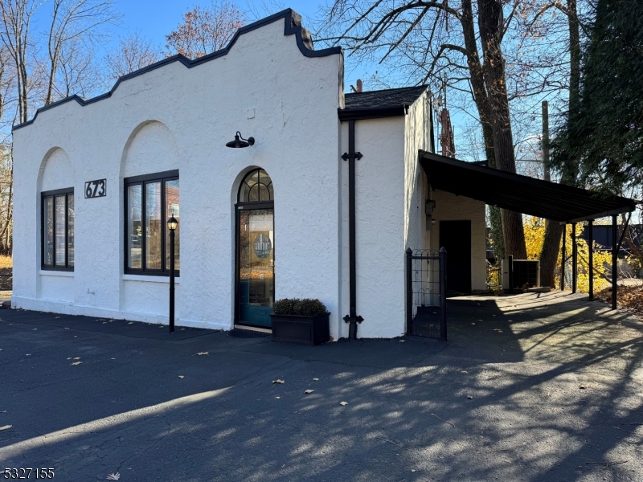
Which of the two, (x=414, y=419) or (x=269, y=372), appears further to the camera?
(x=269, y=372)

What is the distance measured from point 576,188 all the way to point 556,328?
2.57m

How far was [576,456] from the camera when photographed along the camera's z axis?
3469mm

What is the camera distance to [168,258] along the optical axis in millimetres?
9789

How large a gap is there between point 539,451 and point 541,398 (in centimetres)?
123

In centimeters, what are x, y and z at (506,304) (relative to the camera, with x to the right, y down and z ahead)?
(460, 159, 1145)

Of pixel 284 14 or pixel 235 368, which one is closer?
pixel 235 368

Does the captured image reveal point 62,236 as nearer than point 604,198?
No

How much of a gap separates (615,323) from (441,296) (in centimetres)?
430

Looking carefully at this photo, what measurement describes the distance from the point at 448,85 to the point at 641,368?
1296cm

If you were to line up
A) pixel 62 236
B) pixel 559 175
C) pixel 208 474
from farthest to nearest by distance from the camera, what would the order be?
pixel 62 236, pixel 559 175, pixel 208 474

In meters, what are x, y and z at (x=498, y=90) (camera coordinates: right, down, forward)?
(5.55, -4.72, 14.45)

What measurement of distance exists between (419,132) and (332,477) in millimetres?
7585

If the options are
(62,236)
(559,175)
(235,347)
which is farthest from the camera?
(62,236)

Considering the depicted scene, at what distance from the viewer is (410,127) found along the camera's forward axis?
310 inches

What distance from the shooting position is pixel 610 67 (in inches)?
289

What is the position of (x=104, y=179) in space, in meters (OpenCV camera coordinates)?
(-4.99, -1.42, 10.62)

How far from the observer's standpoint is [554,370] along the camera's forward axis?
220 inches

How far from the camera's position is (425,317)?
928cm

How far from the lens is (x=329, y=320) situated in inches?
288

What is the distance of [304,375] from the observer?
560cm

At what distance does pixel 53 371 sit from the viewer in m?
6.27

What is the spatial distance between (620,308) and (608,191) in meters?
3.42
